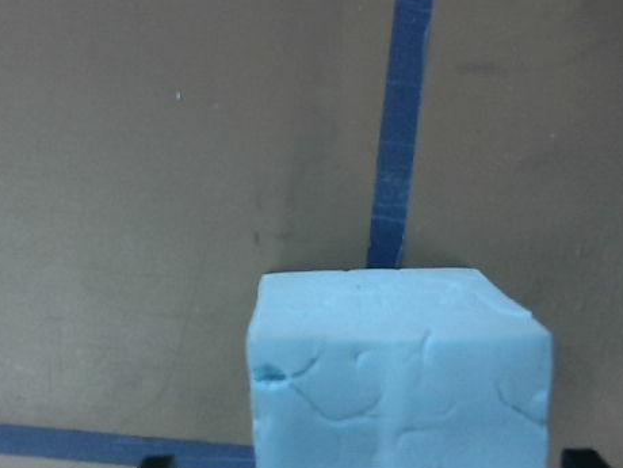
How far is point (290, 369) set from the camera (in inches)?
4.81

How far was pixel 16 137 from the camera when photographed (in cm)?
17.3

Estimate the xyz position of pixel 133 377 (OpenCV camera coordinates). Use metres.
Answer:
(-0.052, 0.042, 0.185)

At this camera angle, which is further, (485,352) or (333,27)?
(333,27)

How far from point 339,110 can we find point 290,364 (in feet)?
0.25

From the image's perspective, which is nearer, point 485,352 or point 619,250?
point 485,352

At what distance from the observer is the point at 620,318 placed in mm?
179

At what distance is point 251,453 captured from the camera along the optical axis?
18.9cm

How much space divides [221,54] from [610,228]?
11.8 cm

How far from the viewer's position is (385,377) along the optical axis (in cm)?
12.2

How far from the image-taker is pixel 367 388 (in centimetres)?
12.3

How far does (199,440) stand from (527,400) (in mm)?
105

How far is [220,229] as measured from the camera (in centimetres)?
17.7

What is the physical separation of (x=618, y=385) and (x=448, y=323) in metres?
0.09

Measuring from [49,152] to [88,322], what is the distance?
0.05 metres

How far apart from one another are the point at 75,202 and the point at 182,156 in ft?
0.11

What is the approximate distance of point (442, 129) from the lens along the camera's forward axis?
17.1cm

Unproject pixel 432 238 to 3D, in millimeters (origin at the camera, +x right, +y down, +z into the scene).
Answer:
(34, 1, 176)

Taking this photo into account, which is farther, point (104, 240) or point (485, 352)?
point (104, 240)

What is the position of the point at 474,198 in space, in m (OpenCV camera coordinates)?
(0.046, -0.010, 0.174)

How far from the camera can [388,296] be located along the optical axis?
0.475 feet
